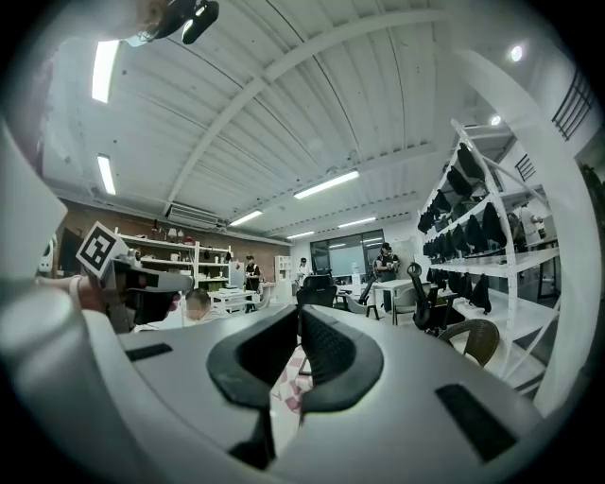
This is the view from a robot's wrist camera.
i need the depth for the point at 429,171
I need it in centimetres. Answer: roughly 227.3 cm
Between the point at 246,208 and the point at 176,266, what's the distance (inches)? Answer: roughly 97.7 in
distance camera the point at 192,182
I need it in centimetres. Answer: roughly 233.9 cm
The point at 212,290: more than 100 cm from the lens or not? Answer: yes
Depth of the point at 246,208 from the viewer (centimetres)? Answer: roughly 370.5 cm
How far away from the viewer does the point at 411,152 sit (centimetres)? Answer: roughly 174.8 cm
